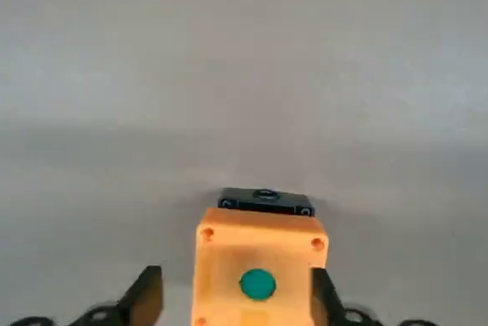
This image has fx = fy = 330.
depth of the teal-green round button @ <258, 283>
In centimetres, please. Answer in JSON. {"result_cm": 19.5}
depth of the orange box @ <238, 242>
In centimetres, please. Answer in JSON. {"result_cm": 19.2}
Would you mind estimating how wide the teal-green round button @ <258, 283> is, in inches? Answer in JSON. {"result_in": 0.8}
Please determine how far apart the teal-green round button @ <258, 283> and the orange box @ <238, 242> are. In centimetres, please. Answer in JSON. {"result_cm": 2.8}
